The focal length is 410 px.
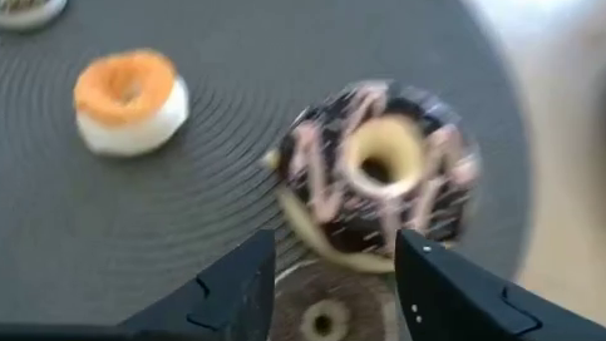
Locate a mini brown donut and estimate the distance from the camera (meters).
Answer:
[325,324], 0.154 meters

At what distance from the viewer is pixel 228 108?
0.201 m

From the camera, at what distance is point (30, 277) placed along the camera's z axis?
15.5cm

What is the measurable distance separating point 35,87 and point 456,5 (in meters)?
0.240

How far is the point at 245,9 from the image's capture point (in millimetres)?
234

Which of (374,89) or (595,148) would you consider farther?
(595,148)

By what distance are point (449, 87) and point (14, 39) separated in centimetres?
23.3

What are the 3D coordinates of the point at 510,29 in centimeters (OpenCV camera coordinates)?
(12.2, -8.3, 24.5)

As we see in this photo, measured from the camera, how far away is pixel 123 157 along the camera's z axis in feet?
0.600

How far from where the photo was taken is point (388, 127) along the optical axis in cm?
16.7

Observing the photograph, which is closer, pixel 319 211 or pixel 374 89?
pixel 319 211

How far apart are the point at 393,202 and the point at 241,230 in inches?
2.54

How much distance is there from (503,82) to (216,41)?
0.157 m

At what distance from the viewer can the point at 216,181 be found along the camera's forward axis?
18.1 cm

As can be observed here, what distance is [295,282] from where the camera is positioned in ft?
0.524

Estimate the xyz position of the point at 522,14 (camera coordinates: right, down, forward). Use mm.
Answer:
(134, -95, 253)

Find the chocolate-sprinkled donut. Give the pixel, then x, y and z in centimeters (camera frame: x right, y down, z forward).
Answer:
(377, 183), at (2.8, 0.5, 15.7)

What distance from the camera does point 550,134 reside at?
21.0 centimetres
